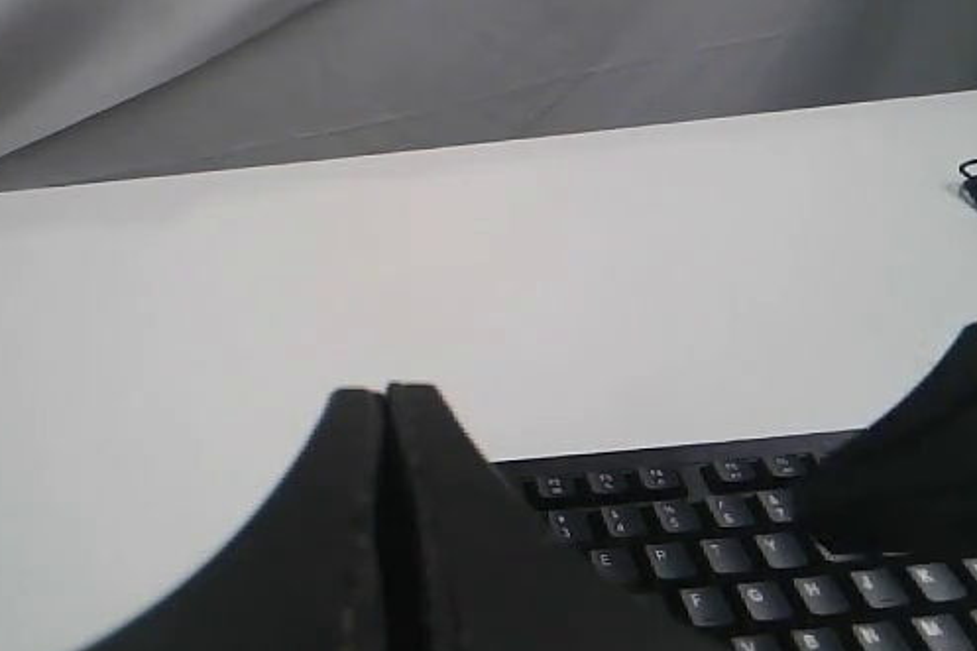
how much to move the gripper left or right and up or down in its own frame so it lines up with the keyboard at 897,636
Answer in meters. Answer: Right by 0.161 m; down by 0.152 m.
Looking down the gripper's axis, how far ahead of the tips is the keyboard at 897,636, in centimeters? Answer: About 14.1 cm.
